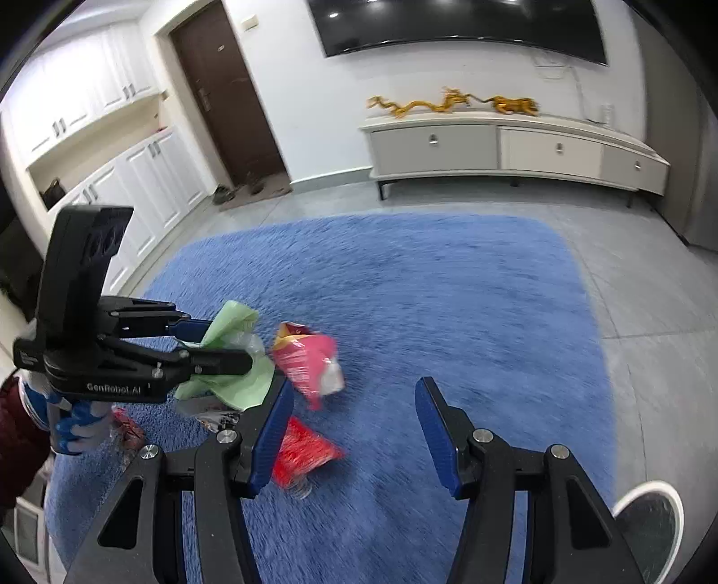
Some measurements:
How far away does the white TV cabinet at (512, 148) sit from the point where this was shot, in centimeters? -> 95.6 cm
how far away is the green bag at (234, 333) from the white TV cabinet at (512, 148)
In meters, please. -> 1.368 m
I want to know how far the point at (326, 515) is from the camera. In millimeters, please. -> 122 mm
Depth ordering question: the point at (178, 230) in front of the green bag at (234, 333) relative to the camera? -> No
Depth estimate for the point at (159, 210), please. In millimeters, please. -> 1693 mm
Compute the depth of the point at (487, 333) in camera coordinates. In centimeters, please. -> 17.0 cm
